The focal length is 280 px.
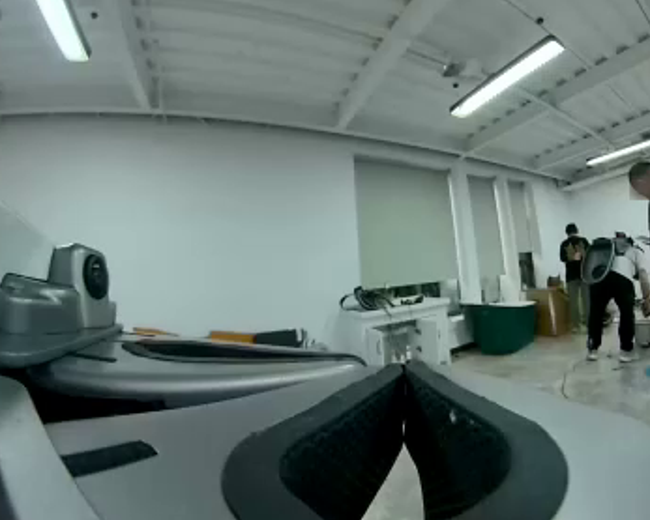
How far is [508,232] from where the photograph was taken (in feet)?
12.43

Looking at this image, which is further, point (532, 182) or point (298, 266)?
point (532, 182)

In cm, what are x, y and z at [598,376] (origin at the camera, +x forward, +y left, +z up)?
(163.3, -223.1, -111.3)

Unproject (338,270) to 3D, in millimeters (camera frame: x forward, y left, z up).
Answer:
(2971, -132, -109)

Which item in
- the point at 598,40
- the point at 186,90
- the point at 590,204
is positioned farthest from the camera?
the point at 590,204

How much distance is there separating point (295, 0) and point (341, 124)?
1382 millimetres

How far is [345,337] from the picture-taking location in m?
2.94

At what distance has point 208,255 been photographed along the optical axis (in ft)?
8.82

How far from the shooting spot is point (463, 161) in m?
3.57

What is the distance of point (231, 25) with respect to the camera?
1696 millimetres

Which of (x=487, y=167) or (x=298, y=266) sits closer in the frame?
(x=298, y=266)

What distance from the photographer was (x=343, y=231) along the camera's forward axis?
3.01 meters

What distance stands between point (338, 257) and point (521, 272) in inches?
128.23

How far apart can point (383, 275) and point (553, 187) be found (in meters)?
4.02

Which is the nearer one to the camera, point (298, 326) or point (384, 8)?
point (384, 8)

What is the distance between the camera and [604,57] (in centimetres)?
131.9

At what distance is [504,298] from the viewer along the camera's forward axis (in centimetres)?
376.5

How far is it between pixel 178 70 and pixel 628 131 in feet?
17.40

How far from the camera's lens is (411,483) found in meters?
1.23

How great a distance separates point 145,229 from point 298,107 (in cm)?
190.0

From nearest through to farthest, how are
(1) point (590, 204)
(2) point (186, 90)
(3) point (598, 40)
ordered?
(3) point (598, 40)
(2) point (186, 90)
(1) point (590, 204)

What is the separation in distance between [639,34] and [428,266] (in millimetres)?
3365

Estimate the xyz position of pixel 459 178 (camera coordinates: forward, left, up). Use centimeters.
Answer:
(354.6, -186.2, 114.6)
